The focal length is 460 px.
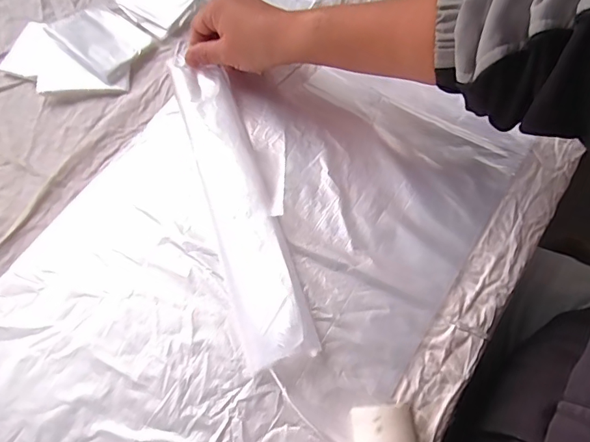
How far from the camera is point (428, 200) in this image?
384 mm

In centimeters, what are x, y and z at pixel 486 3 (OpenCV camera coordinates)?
(11.6, -13.1, 27.9)

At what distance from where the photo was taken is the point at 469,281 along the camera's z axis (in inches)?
14.00

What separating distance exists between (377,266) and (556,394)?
0.475 ft

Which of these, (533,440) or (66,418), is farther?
(66,418)

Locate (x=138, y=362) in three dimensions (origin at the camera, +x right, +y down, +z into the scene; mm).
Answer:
(-115, 104, 339)

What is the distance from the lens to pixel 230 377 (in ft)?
1.089

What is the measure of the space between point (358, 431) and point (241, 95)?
11.91 inches

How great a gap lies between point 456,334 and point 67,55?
434 mm

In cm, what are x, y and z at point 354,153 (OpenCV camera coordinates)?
(5.3, -5.9, 40.8)

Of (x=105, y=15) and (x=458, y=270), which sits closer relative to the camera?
(x=458, y=270)

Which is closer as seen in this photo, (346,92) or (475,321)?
(475,321)

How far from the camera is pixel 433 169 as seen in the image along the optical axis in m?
0.400

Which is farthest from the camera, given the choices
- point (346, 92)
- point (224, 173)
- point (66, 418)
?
point (346, 92)

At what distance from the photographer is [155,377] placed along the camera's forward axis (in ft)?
1.095

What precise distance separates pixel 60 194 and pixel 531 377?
1.317 feet

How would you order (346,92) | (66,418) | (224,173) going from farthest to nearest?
(346,92)
(224,173)
(66,418)

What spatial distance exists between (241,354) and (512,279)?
0.216 meters

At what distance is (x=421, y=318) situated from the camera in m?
0.345

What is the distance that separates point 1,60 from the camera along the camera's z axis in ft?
1.506

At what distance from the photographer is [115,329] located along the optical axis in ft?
1.146

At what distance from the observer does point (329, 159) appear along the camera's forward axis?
40.5 centimetres

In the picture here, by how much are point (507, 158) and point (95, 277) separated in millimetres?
356
